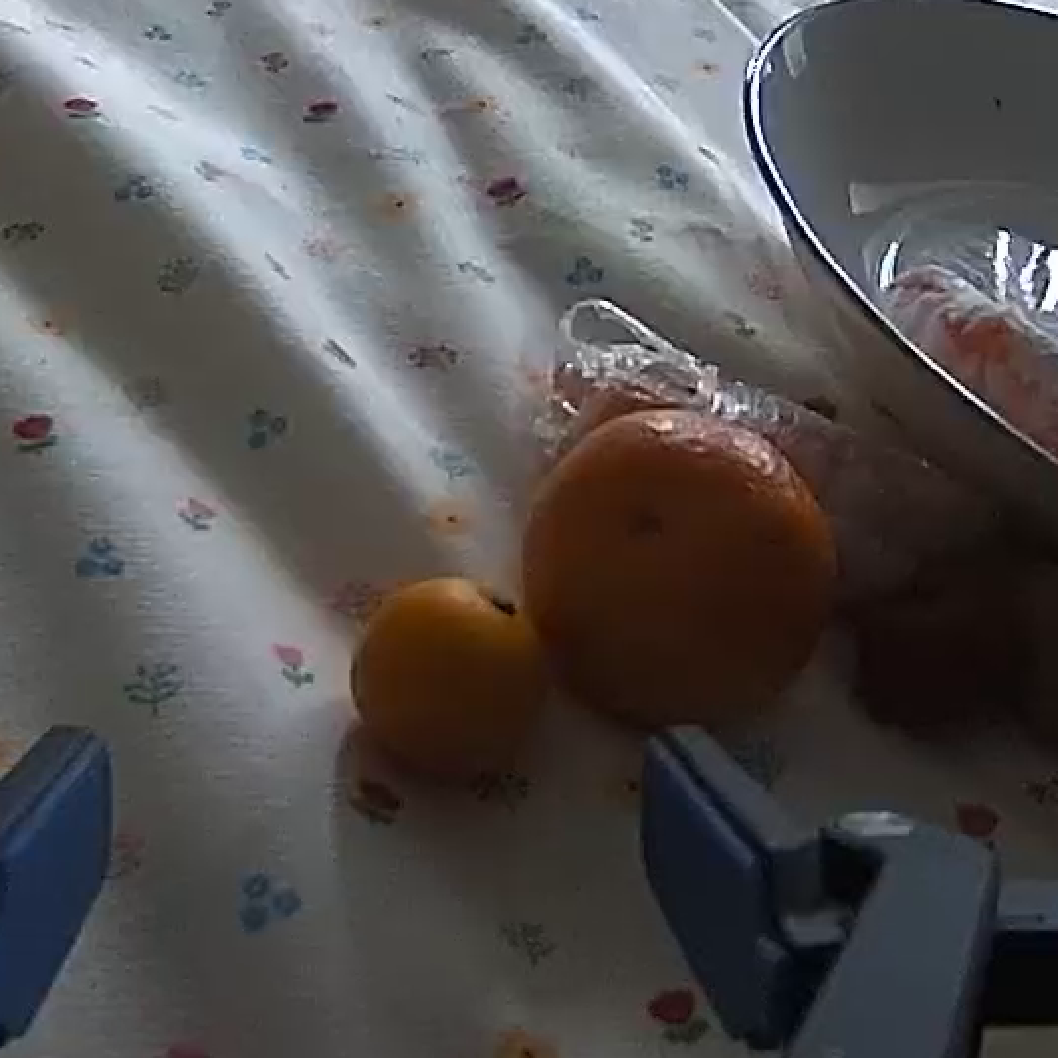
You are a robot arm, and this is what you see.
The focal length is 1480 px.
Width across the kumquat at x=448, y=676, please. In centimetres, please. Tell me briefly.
The real width of the kumquat at x=448, y=676 is roughly 2.5 cm.
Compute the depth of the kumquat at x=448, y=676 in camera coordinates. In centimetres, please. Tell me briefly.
Seen from the camera, the kumquat at x=448, y=676 lies at a depth of 17.6 cm.
